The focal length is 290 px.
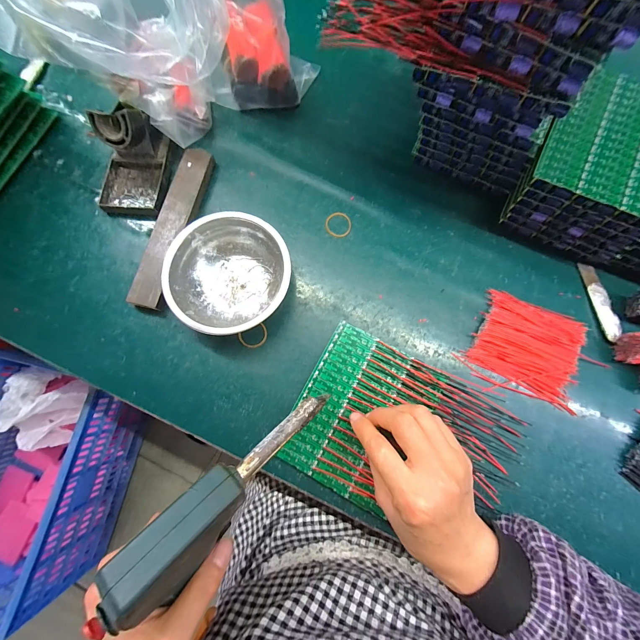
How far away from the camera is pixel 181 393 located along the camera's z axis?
1.001 ft

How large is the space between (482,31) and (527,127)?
9.6 cm

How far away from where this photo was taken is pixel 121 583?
0.490 ft

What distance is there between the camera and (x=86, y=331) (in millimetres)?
319

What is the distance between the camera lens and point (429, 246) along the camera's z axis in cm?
34.0

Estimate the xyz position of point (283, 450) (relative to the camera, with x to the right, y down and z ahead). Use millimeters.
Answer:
(-36, 127, 281)

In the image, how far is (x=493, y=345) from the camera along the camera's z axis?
0.305 meters

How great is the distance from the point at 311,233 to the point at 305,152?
0.367ft

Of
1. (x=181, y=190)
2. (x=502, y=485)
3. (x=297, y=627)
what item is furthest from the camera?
(x=181, y=190)

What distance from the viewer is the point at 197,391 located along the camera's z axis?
1.004ft

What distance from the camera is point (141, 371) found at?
0.308m

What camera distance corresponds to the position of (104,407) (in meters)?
0.729

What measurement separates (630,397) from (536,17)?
0.355 metres

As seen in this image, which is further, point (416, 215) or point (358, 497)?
point (416, 215)

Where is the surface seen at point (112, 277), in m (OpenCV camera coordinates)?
(-0.240, -0.049, 0.333)

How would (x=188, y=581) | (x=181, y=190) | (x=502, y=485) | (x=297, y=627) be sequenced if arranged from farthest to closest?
(x=181, y=190) → (x=502, y=485) → (x=297, y=627) → (x=188, y=581)

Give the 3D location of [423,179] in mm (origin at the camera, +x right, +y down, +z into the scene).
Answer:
(127, -172, 354)

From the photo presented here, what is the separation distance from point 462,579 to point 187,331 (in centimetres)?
32.5

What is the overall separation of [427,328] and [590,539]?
0.806 ft

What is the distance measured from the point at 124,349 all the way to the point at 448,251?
38.2cm

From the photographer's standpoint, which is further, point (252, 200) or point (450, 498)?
point (252, 200)

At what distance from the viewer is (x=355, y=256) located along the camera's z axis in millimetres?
337

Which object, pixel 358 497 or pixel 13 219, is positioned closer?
pixel 358 497
